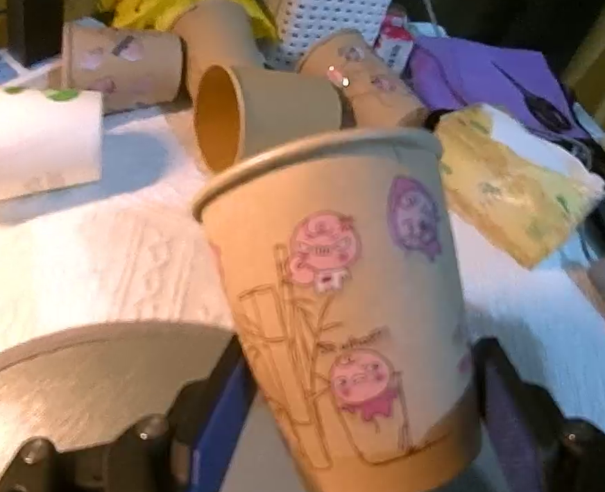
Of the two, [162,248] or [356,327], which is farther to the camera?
[162,248]

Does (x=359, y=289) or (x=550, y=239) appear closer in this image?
(x=359, y=289)

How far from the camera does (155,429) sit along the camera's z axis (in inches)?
3.06

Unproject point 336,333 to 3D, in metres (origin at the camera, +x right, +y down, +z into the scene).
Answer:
(0.007, 0.019, 0.089)

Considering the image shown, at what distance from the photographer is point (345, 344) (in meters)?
0.089

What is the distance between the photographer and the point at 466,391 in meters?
0.094

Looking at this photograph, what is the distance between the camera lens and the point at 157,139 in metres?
0.279

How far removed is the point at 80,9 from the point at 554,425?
0.427 m

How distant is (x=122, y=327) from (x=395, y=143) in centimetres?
15.8

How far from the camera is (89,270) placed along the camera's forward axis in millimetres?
205

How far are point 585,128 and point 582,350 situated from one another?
28.1 centimetres

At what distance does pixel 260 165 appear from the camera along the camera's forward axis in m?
0.091

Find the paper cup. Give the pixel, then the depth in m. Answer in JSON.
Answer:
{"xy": [344, 304], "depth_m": 0.089}

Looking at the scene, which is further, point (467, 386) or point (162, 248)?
point (162, 248)

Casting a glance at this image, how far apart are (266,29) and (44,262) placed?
260 millimetres

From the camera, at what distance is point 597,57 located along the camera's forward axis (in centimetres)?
71.4

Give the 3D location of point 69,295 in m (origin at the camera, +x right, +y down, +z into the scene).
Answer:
(-0.120, 0.025, 0.194)

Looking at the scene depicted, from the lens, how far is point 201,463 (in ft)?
0.241
